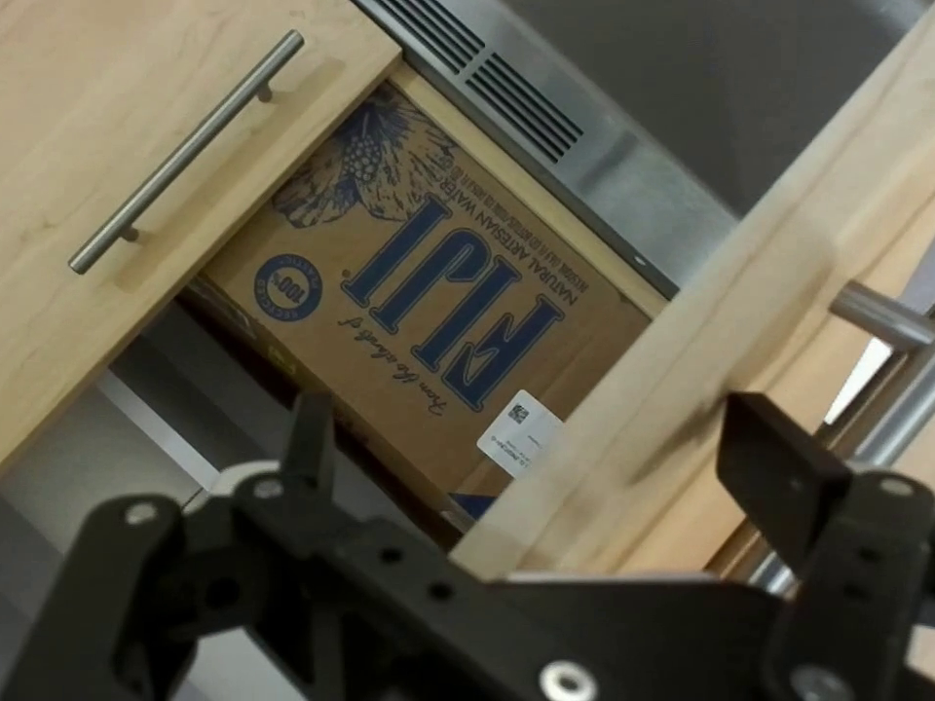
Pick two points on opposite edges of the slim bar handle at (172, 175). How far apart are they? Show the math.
True size ≈ 19.8 cm
Edge pixels: (79, 273), (303, 39)
Size in pixels = √((303 - 79)² + (273 - 39)²) = 324 px
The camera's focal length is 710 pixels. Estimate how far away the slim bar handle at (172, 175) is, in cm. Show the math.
Distance from the camera = focal length · true size / size in pixels = 710 · 19.8 / 324 = 43.4 cm
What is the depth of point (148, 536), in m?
0.102
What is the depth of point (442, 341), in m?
0.485
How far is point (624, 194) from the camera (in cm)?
47.5
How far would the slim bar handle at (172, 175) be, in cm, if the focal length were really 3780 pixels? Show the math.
Distance from the camera = focal length · true size / size in pixels = 3780 · 19.8 / 324 = 231.0 cm
